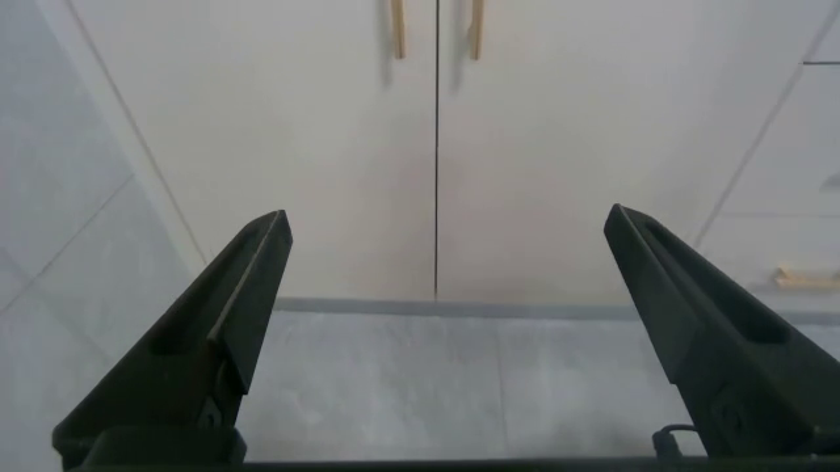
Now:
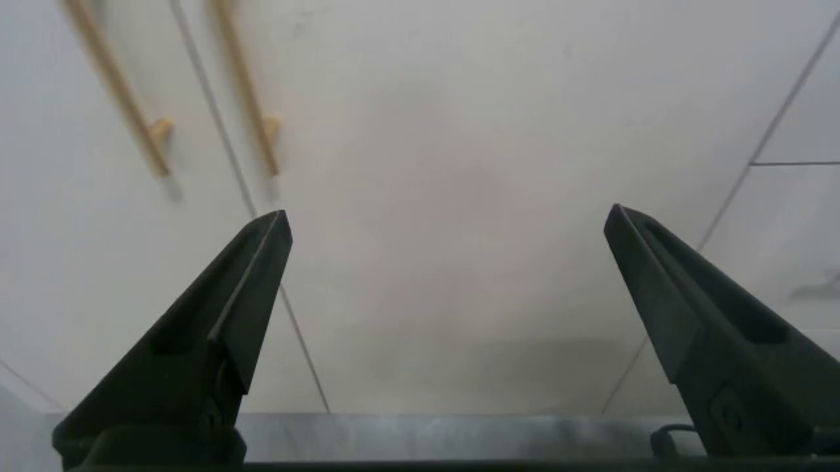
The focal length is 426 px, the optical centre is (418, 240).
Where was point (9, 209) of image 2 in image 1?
[274, 86]
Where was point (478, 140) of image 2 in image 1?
[609, 38]
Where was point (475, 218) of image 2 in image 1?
[594, 100]
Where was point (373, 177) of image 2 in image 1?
[535, 65]
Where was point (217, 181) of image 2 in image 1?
[429, 66]
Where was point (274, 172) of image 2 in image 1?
[475, 58]
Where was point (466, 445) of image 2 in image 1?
[532, 336]
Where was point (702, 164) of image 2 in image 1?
[750, 60]
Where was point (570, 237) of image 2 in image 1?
[654, 119]
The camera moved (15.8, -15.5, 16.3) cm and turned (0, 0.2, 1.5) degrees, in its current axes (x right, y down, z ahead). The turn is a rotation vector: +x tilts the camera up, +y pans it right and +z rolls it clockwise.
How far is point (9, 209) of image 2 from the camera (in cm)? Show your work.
In image 1: (274, 86)
Lens distortion: small
With the camera's turn undone = (274, 86) rotated by (0, -0.2, -1.5) degrees = (268, 90)
Disparity in x = 268 - 9 = 259 px
Pixels from centre = 268 - 418 = -150 px
Depth = (focal length * move right - pixels from centre * move ahead) / disparity = (426 * 15.8 - (-150) * 16.3) / 259 = (6730.8 - (-2445)) / 259 = 9175.8 / 259 = 35.4 cm
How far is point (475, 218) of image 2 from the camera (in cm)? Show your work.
In image 1: (594, 100)
Lens distortion: small
With the camera's turn undone = (594, 100) rotated by (0, -0.2, -1.5) degrees = (589, 96)
Disparity in y = 96 - 218 = -122 px
Pixels from centre = 96 - 240 = -144 px
Depth = (focal length * move down - pixels from centre * move ahead) / disparity = (426 * (-15.5) - (-144) * 16.3) / (-122) = (-6603 - (-2347.2)) / (-122) = -4255.8 / (-122) = 34.9 cm
